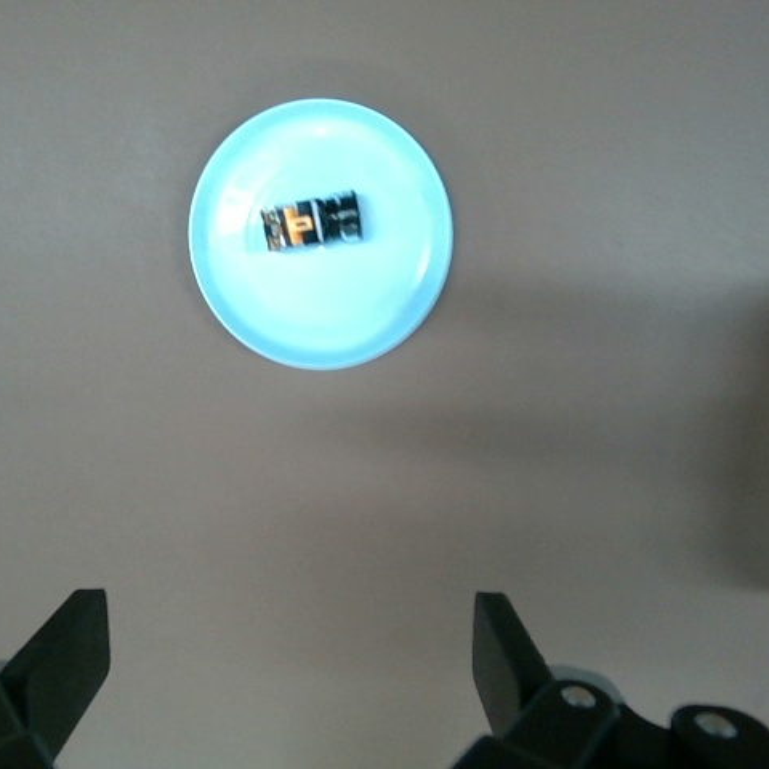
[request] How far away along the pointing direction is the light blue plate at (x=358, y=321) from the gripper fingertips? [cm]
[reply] 30.6 cm.
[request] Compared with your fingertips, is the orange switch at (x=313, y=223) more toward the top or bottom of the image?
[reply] Top.
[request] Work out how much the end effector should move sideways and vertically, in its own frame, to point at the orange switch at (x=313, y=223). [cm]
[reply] 0.2 cm to the left and 15.2 cm up.
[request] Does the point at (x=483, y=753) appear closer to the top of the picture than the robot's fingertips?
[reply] No.
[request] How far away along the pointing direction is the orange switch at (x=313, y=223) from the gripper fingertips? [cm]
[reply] 26.8 cm.
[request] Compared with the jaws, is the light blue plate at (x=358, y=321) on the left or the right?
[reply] Right.
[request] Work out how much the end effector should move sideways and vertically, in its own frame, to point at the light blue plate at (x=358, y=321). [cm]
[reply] 3.0 cm to the right and 8.8 cm up.
